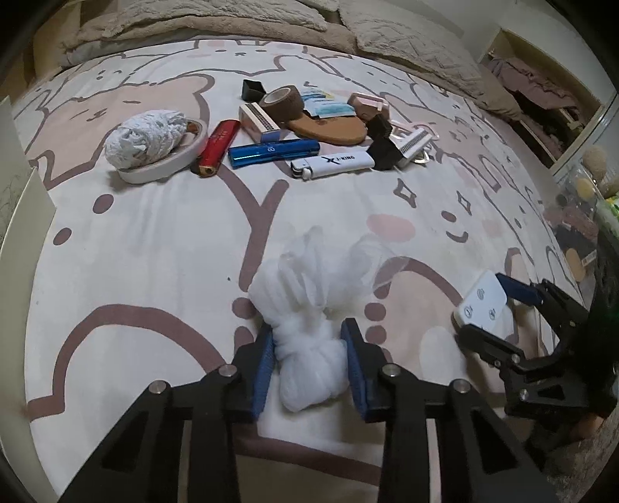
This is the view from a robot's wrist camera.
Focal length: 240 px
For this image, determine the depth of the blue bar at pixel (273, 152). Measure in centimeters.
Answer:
17.9cm
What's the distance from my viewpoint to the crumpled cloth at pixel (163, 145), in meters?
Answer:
0.147m
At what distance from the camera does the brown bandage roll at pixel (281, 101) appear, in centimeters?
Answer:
18.8cm
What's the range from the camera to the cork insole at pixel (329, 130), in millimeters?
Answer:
212mm
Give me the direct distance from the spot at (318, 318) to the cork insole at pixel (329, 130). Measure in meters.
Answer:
0.197m
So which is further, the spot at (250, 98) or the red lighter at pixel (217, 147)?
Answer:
The spot at (250, 98)
